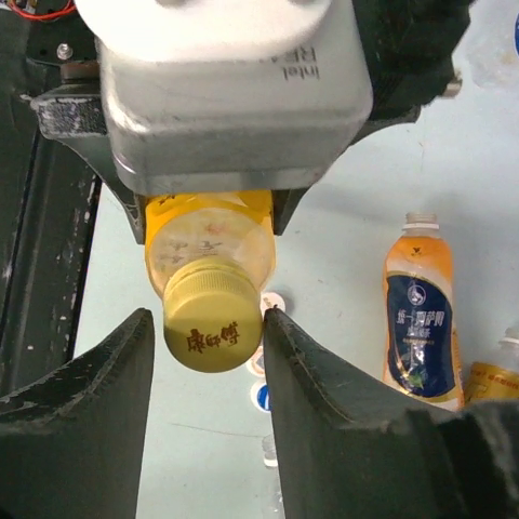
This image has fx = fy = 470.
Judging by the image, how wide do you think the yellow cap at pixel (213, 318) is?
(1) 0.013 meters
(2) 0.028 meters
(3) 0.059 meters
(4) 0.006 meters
(2)
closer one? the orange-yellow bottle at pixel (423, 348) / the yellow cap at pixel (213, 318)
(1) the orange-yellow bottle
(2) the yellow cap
(2)
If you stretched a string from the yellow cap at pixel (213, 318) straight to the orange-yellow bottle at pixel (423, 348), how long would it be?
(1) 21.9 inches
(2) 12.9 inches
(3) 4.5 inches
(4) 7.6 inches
(2)
